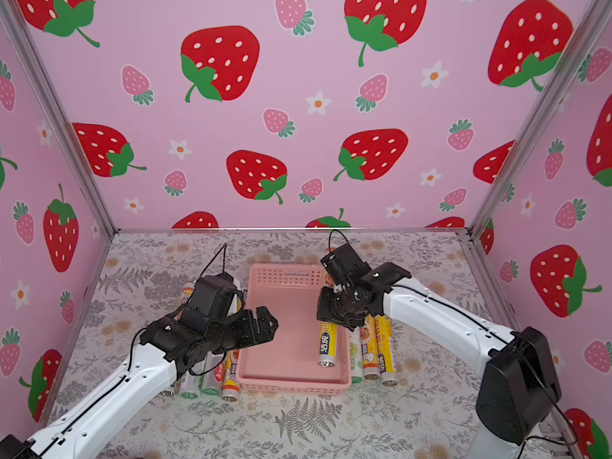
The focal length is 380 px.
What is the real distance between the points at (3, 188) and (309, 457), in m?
0.849
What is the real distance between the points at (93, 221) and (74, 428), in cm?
88.6
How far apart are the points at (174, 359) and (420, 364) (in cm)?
66.7
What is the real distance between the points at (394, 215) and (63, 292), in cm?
100.1
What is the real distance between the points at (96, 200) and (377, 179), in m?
0.834
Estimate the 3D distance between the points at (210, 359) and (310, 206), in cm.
56.7
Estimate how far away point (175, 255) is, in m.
1.177
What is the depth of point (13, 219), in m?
0.817
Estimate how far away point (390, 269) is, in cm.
63.9
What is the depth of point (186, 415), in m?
0.873
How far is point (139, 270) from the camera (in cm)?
113.6
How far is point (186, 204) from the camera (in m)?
1.190
